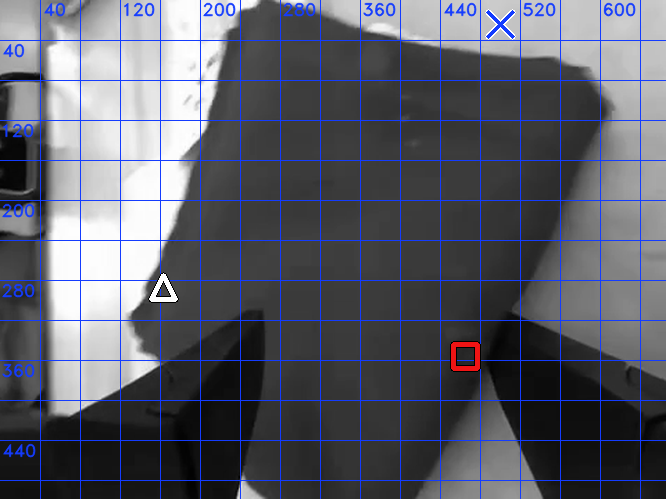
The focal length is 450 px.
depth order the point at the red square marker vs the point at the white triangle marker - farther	The point at the white triangle marker.
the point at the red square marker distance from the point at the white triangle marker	100 mm.
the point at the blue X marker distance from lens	115 mm.
